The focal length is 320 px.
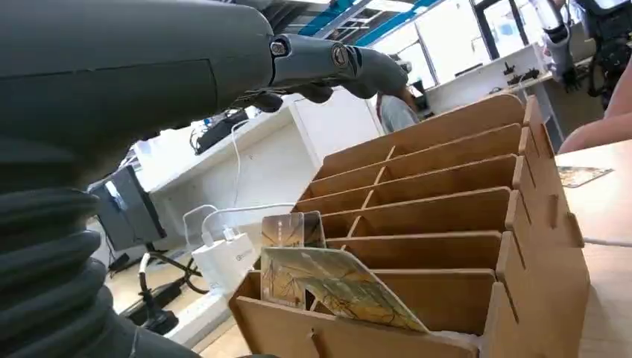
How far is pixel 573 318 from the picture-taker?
180mm

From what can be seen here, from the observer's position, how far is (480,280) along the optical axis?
134 millimetres

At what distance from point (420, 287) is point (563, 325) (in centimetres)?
8.2

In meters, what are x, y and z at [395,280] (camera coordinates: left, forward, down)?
(-0.038, 0.166, 0.052)

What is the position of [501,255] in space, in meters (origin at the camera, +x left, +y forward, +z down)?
(-0.076, 0.134, 0.032)

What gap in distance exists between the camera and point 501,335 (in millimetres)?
116

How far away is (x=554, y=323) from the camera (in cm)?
15.7

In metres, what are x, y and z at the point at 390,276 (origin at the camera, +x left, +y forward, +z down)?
(-0.036, 0.166, 0.050)

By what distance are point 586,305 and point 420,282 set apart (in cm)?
13.3

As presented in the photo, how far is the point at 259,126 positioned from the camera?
0.654 meters

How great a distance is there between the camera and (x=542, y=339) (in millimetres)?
143

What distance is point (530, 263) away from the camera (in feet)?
0.485

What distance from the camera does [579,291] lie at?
196mm

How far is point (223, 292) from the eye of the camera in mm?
434
